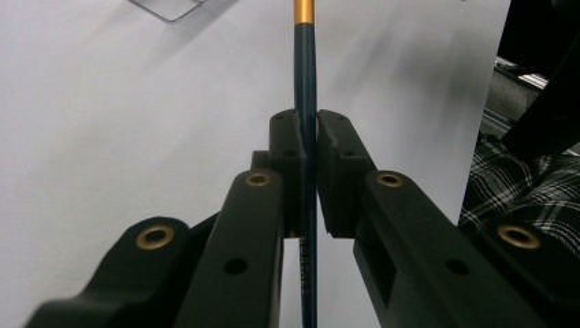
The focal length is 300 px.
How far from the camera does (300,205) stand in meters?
0.084

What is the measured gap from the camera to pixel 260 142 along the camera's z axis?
232 millimetres

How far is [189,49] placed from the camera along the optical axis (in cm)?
26.5

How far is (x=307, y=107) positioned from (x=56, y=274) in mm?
172

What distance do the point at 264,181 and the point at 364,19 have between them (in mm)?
325

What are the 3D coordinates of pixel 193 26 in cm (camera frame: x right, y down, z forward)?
(-9.2, -13.1, 28.0)

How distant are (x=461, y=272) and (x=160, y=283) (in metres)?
0.053

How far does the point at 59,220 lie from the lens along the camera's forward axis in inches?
7.01

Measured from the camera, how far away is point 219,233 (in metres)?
0.061

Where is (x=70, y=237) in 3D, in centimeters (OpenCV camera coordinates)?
(-13.1, 4.3, 17.5)

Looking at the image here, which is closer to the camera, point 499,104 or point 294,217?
point 294,217

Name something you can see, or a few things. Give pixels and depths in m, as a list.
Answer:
- handle [305,64]: 0.097 m

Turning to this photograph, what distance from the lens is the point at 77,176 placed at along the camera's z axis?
0.631 ft

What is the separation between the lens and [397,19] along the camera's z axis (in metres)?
0.351

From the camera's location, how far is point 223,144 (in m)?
0.225

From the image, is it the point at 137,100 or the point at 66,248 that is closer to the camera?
the point at 66,248

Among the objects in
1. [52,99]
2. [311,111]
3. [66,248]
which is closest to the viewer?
[311,111]

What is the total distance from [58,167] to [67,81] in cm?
7.6
